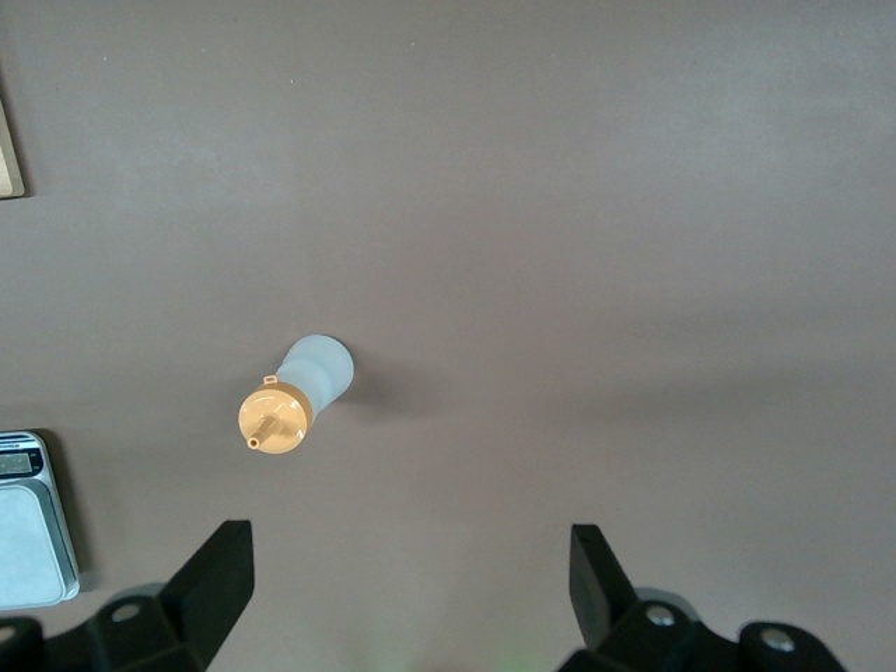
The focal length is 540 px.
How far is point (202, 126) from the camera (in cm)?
51.6
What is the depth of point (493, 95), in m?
0.506
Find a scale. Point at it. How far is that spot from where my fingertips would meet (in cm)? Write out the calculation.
Where the fingertips would meet: at (415, 535), depth ≈ 16.4 cm
Scale: at (38, 567), depth ≈ 58.6 cm
Ahead = object depth - fingertip depth = 58.6 - 16.4 = 42.2 cm
Right of the fingertips ≈ -44.0 cm
Down from the fingertips ≈ 19.1 cm
Distance = sqrt(ahead^2 + right^2 + down^2) = sqrt(42.2^2 + (-44.0)^2 + 19.1^2) = 63.9 cm
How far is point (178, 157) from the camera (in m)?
0.522
